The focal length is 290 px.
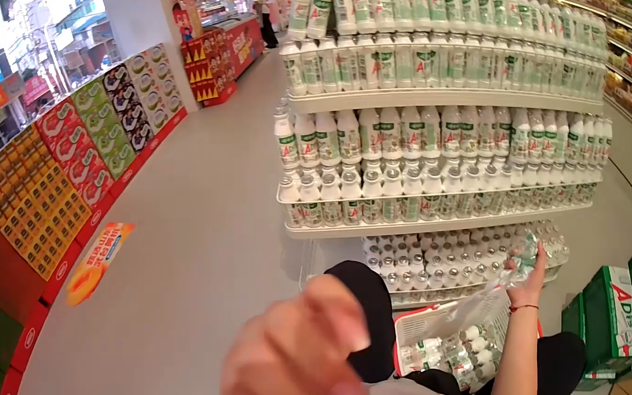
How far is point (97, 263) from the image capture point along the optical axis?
1398mm

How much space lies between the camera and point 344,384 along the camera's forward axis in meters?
0.084

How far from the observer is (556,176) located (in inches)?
23.56

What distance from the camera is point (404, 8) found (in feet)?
1.439

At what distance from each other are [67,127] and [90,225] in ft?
2.421

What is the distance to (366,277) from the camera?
58.2 centimetres

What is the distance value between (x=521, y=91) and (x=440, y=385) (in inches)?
25.61

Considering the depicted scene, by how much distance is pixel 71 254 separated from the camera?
137.6cm

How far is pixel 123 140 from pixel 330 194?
81.76 inches

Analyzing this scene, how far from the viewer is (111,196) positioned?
72.08 inches

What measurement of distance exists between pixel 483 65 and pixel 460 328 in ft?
2.670

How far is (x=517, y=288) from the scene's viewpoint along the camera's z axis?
41.3 centimetres

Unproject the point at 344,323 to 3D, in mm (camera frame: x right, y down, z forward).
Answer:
(11, 48, 102)

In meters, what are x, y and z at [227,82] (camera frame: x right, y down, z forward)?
(-1.000, -1.337, 3.002)

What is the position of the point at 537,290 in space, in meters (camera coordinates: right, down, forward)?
(0.407, 0.165, 0.383)

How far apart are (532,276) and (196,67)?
3.106m

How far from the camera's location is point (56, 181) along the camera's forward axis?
4.242 feet
